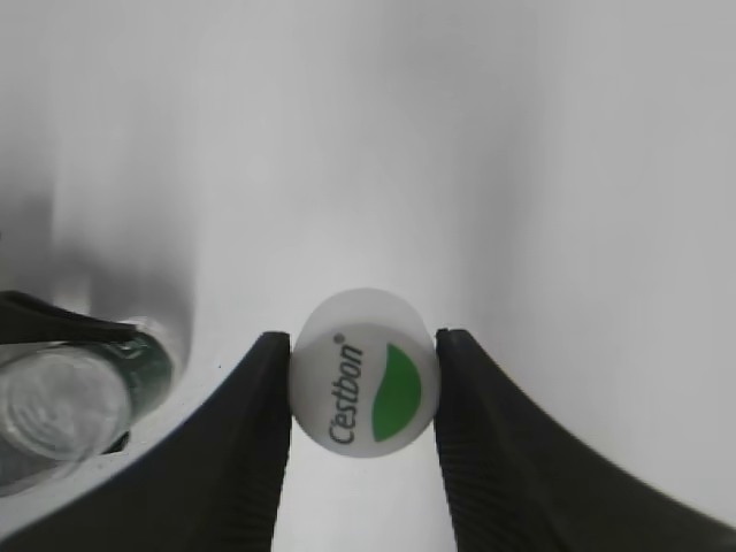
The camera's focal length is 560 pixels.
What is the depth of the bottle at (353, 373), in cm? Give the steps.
True size ≈ 2.9 cm
Edge pixels: (289, 373), (438, 373)
Size in pixels = 438 - 289 = 149 px
Depth = focal length · true size / size in pixels = 560 · 2.9 / 149 = 10.9 cm
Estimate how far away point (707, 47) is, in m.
0.321
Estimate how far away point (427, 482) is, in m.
0.347
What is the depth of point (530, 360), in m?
0.339
